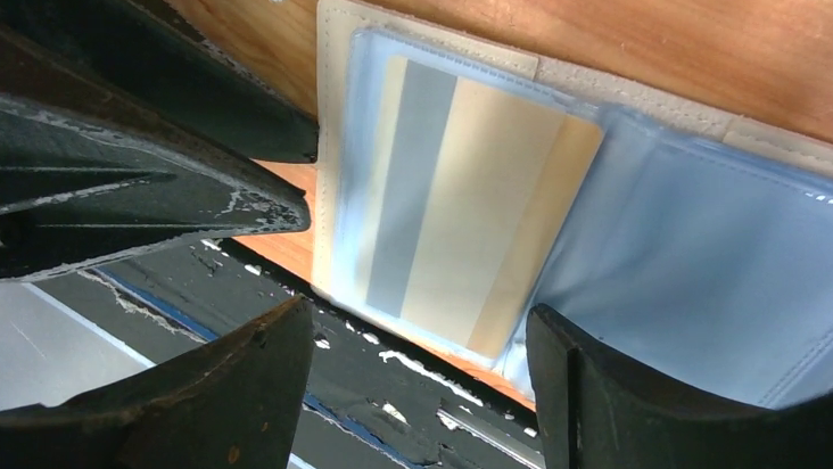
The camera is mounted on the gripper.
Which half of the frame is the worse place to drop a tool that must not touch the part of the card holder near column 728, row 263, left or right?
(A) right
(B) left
(A) right
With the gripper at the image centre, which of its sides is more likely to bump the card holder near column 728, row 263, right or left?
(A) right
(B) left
(A) right
